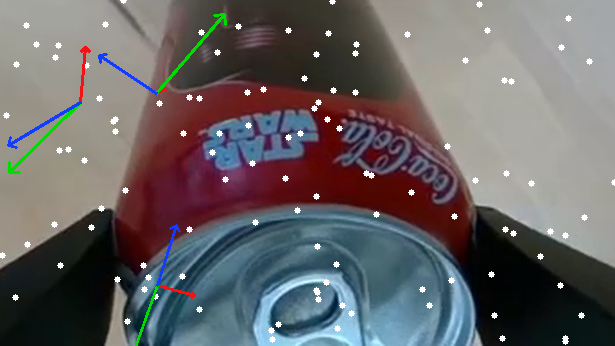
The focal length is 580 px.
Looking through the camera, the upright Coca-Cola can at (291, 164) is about 84 mm away.
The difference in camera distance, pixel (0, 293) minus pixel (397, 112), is -28 mm.
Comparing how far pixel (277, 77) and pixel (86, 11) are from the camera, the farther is pixel (86, 11).
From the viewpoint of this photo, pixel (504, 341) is 95 mm away.
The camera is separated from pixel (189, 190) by 85 mm.
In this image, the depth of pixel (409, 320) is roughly 96 mm.
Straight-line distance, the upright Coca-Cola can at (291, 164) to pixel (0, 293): 42 mm.
